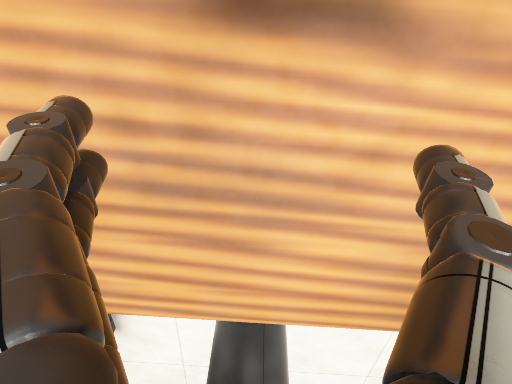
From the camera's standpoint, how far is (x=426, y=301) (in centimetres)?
6.5

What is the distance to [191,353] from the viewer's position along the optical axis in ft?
6.194

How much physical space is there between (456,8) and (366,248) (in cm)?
15.6

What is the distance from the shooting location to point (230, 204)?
210 millimetres

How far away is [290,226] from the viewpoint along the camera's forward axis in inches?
8.67

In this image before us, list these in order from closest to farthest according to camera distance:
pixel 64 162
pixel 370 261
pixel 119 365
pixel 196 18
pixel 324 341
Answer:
pixel 119 365 → pixel 64 162 → pixel 196 18 → pixel 370 261 → pixel 324 341

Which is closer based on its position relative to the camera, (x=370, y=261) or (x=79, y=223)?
(x=79, y=223)

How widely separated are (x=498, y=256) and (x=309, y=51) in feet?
0.398

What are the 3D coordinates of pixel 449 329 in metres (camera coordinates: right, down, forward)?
(0.036, 0.025, 0.056)

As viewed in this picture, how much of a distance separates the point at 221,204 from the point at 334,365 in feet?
6.834

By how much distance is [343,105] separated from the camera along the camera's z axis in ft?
0.550

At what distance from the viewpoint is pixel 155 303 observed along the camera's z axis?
280mm

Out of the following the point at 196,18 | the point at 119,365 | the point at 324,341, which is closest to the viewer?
the point at 119,365

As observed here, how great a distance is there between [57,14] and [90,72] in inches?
1.09

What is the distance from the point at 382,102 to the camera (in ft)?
0.545

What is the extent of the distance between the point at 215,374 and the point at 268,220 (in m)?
0.506

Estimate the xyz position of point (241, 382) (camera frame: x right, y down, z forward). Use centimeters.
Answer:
(-2.6, 34.5, 55.3)

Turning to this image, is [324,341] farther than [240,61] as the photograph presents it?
Yes

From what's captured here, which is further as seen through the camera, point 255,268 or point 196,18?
point 255,268

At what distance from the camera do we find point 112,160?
7.60 inches

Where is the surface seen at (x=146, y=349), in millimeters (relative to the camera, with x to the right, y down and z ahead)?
(-674, 969, 1878)

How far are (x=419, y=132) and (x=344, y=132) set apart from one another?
0.043 m

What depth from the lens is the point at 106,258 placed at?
9.71 inches
